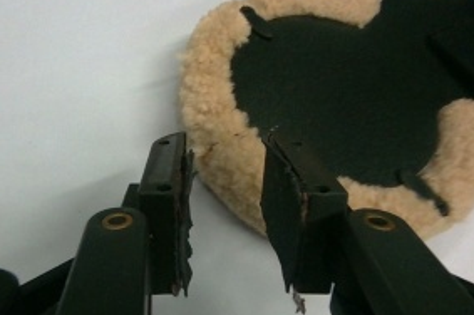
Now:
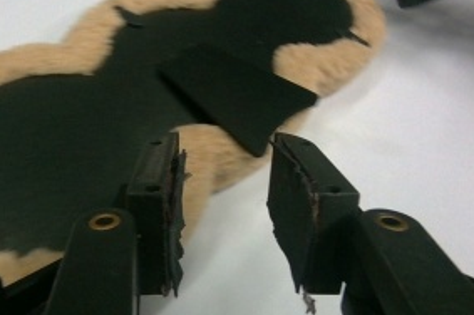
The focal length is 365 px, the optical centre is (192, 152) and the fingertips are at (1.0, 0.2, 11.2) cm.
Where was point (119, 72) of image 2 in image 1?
[389, 32]
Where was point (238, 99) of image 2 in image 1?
out of view
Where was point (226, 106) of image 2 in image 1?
out of view
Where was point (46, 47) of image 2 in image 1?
out of view
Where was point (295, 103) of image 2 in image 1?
out of view
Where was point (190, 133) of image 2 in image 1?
out of view
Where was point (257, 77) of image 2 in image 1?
out of view
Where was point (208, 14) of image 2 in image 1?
out of view
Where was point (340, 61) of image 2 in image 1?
out of view
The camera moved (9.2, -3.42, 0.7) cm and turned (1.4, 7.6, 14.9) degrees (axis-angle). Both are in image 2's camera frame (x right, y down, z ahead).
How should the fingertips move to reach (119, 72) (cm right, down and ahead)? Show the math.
In image 1: (389, 32)
Lens distortion: small
Without the rotation = (389, 32) rotated by (-1.4, -7.6, -14.9) degrees = (296, 10)
Shift in x = 296 - 119 = 177 px
Pixels from centre = 296 - 192 = 104 px
Depth = (focal length * move right - pixels from centre * move ahead) / shift = (365 * 9.2 - 104 * 0.7) / 177 = (3358 - 72.8) / 177 = 3285.2 / 177 = 18.6 cm
Right of the camera = (x - centre x) * depth / focal length = (119 - 192) * 18.6 / 365 = -3.7 cm
Down from the camera = (y - centre y) * depth / focal length = (72 - 152) * 18.6 / 365 = -4.1 cm
From the fingertips = (right, down, depth) - fingertips = (-3.7, -4.1, 18.6) - (1.0, 0.2, 11.2) = (-4.7, -4.3, 7.4) cm
Between the fingers? no
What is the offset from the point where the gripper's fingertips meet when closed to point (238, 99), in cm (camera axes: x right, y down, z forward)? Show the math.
In image 1: out of view, so can't triangulate
Depth ≈ 17.4 cm
Right of the camera = (x - centre x) * depth / focal length = (238 - 192) * 17.4 / 365 = 2.2 cm
Down from the camera = (y - centre y) * depth / focal length = (99 - 152) * 17.4 / 365 = -2.5 cm
From the fingertips = (right, down, depth) - fingertips = (2.2, -2.5, 17.4) - (1.0, 0.2, 11.2) = (1.2, -2.7, 6.2) cm
Between the fingers? no
